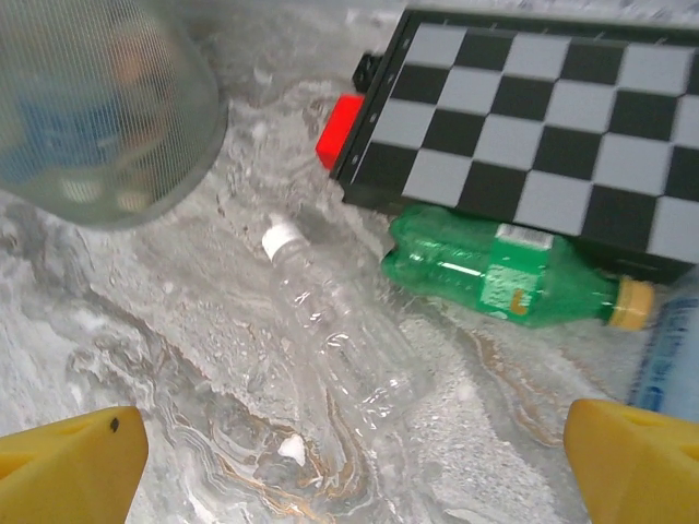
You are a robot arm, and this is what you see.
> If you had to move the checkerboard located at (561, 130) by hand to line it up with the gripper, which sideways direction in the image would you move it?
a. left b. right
a.
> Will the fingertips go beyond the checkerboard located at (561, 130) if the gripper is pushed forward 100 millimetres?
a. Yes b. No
b.
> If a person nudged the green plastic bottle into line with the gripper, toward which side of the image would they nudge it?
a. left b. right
a.
